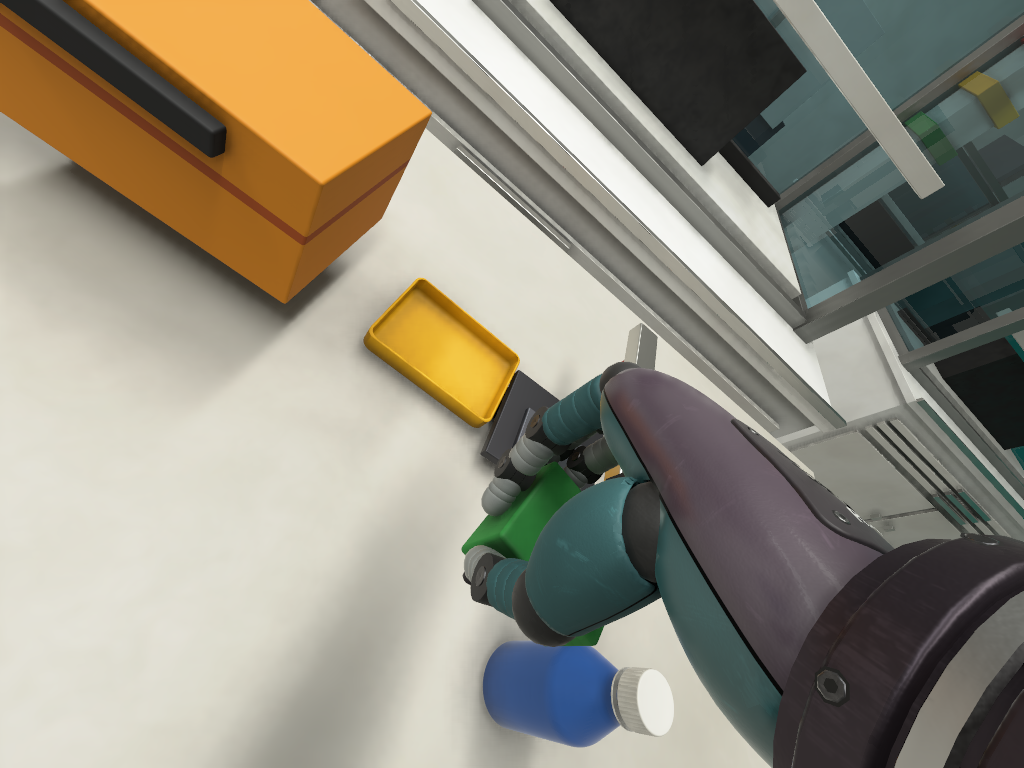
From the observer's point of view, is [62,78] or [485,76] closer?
[62,78]

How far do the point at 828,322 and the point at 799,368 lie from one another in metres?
0.171

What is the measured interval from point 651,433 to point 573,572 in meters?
0.038

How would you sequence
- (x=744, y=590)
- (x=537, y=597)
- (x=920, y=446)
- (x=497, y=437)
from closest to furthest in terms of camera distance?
(x=744, y=590), (x=537, y=597), (x=497, y=437), (x=920, y=446)

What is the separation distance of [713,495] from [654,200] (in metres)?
0.938

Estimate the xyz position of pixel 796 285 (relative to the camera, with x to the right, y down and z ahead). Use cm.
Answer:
(73.2, -25.3, 107.2)

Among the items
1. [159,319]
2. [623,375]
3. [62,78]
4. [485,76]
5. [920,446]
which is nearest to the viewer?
[623,375]

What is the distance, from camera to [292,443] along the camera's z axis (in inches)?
13.16

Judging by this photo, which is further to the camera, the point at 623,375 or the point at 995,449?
the point at 995,449

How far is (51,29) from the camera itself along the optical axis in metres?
0.204

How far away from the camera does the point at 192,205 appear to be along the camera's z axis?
272 mm

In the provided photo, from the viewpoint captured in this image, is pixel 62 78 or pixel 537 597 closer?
pixel 537 597

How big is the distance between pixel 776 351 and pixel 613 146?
56.4 cm

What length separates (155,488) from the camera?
275mm

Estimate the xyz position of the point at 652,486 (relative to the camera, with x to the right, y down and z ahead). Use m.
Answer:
(0.033, 0.024, 0.097)

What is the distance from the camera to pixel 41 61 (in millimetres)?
230

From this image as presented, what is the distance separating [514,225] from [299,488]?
0.503 meters

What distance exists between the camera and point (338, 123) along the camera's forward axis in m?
0.262

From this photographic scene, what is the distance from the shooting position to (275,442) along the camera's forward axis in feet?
1.075

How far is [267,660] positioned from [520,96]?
0.830 meters

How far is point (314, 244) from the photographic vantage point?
0.939 ft

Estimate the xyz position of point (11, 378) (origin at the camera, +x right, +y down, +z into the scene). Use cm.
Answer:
(-31.0, -0.3, 25.8)

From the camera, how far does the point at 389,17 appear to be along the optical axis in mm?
625
